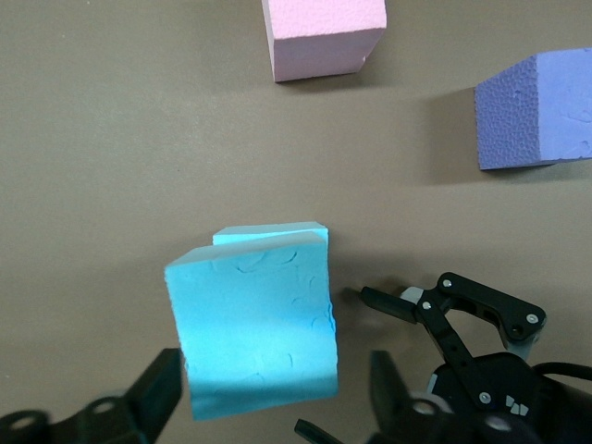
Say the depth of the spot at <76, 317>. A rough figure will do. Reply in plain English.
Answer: Measured from the camera, the spot at <76, 317> is 0.24 m away.
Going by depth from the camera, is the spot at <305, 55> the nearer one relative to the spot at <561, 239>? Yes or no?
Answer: Yes.
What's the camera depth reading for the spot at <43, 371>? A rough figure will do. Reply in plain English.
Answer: The spot at <43, 371> has a depth from the camera of 0.25 m.
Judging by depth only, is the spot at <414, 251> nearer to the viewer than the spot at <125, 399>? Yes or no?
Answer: No.
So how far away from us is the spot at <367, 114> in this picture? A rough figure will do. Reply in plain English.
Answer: The range from the camera to the spot at <367, 114> is 0.25 m.
